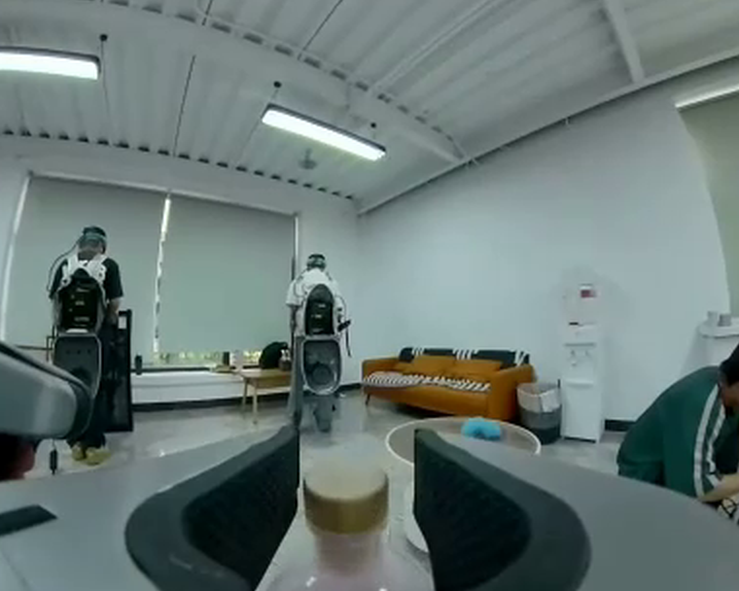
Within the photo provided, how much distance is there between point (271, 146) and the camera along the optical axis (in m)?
3.039

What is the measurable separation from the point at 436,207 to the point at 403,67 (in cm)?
185.6

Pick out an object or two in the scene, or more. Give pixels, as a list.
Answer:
- tan cap (347, 496)

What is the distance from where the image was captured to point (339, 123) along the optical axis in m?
2.712

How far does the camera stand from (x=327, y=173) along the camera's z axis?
12.432 feet

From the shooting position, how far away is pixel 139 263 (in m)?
2.874

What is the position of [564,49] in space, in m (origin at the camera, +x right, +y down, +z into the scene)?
(1.572, -1.900, 1.651)

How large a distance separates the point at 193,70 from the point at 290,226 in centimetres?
255.5

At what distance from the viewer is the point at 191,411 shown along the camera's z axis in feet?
9.309

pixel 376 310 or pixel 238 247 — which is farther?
pixel 376 310

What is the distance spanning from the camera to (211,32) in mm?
1418

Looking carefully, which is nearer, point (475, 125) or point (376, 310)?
point (475, 125)

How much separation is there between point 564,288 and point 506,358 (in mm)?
852

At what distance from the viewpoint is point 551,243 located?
252.3 centimetres

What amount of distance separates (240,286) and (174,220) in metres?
1.213

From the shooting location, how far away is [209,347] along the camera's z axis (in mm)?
3404

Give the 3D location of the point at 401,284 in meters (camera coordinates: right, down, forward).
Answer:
(0.444, -0.146, 4.028)

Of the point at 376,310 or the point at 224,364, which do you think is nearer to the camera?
the point at 224,364
